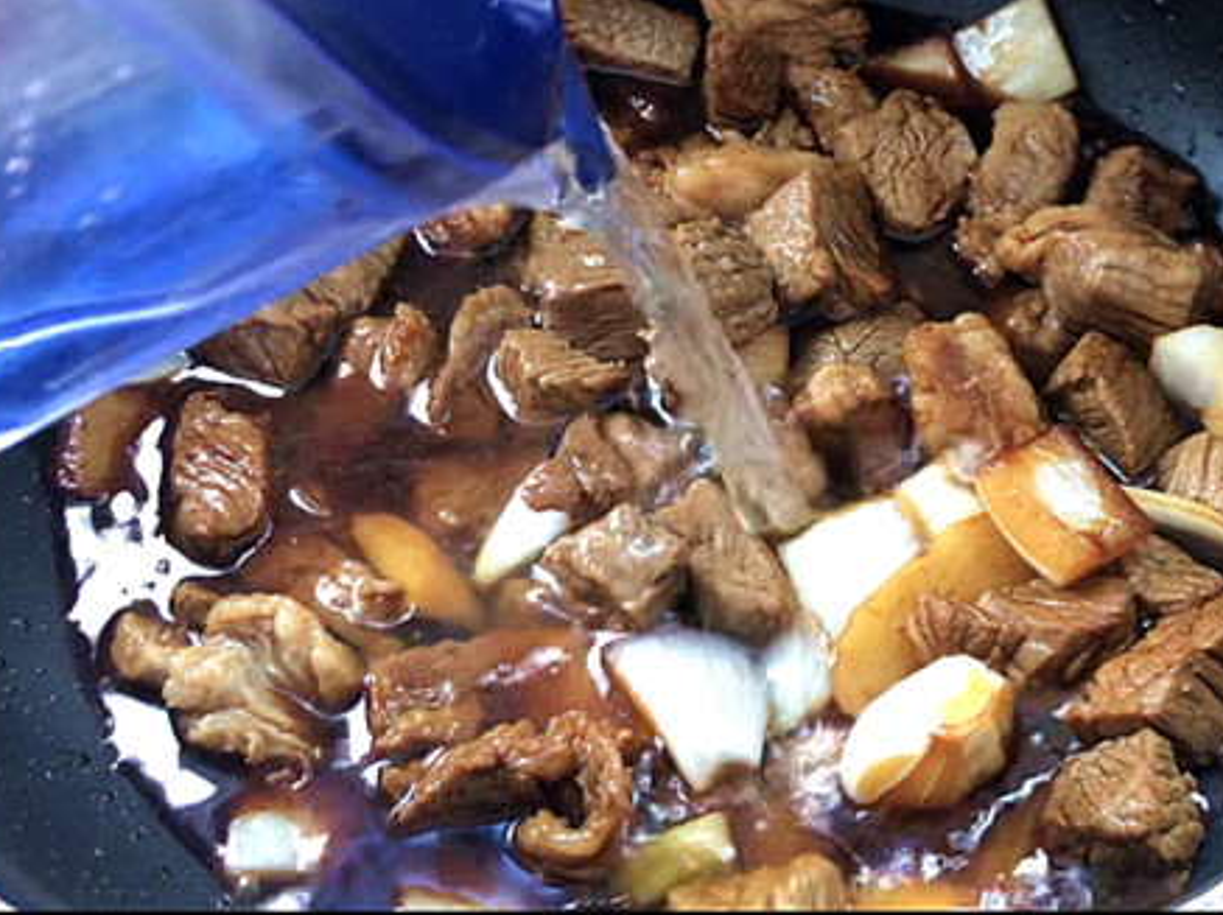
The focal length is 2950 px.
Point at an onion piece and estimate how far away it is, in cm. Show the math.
Pixel: (698, 700)
Edge pixels: (639, 636), (757, 765)
Size in pixels = √((757 − 639)² + (765 − 636)²) = 175 px
Physical size ≈ 2.7 cm
Distance from the camera = focal length × physical size / size in pixels = 2950 × 2.7 / 175 = 45.5 cm
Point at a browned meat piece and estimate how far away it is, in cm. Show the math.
Pixel: (530, 790)
Edge pixels: (384, 779), (633, 804)
Size in pixels = √((633 − 384)² + (804 − 779)²) = 250 px
Physical size ≈ 3.8 cm
Distance from the camera = focal length × physical size / size in pixels = 2950 × 3.8 / 250 = 44.8 cm
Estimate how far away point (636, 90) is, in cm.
55.1
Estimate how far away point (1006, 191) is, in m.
0.527
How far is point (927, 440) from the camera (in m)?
0.490
